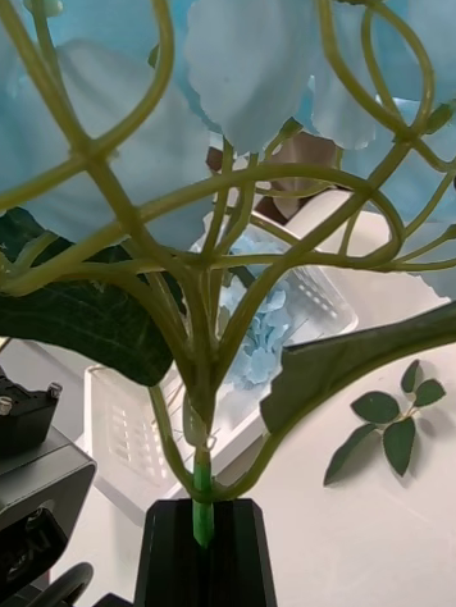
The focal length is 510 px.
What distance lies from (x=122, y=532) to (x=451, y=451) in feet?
1.410

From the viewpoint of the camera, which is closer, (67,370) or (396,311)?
(396,311)

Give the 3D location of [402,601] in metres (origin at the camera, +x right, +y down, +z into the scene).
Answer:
(0.127, 0.218, 0.393)

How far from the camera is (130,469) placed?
0.632 metres

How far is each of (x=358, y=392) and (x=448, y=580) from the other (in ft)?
0.661

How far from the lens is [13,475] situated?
145 mm

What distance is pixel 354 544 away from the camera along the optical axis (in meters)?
0.446

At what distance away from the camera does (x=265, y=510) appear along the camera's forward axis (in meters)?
0.533

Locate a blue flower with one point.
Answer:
(86, 110)

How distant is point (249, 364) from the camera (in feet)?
2.104

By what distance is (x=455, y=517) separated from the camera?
40.6 cm

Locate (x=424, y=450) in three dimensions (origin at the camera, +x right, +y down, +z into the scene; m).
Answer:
(0.171, 0.127, 0.460)

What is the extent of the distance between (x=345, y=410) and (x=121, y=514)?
348 millimetres

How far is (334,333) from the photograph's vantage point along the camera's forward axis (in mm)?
625

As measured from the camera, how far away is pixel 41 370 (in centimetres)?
218.7

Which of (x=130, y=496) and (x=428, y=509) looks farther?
(x=130, y=496)

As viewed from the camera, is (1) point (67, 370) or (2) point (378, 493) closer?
(2) point (378, 493)

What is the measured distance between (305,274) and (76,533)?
0.494 meters
